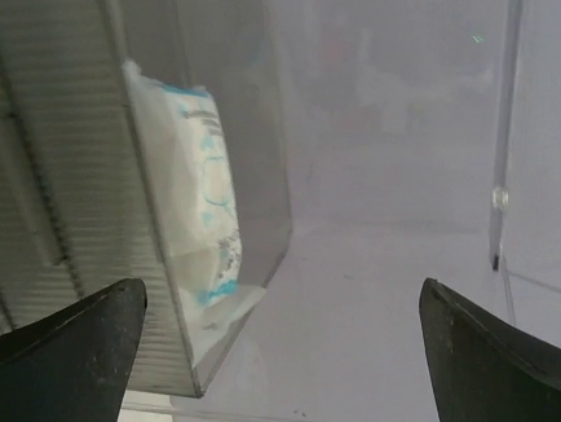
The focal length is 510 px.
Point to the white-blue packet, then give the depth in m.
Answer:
(198, 196), 0.266 m

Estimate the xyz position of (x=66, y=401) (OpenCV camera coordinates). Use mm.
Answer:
(-43, 39, 102)

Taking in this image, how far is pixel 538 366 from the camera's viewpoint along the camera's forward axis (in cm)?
8.1

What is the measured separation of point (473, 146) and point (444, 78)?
0.051 meters

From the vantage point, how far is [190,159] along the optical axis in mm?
261

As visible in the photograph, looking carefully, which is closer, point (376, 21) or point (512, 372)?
point (512, 372)

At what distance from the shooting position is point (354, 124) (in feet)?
1.194

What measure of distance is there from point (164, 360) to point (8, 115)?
0.134 metres

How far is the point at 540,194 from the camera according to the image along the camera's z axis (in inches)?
16.34

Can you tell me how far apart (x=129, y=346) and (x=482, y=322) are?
9.2 centimetres

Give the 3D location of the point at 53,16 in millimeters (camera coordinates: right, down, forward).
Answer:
(-86, -74, 198)

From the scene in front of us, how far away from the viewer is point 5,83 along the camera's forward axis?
214 millimetres

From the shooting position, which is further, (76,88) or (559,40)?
(559,40)

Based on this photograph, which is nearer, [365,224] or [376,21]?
[376,21]

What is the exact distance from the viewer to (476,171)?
34.8 centimetres

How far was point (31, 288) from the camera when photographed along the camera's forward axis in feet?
0.820

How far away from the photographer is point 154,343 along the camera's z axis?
0.829ft

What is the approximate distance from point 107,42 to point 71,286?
0.117 metres
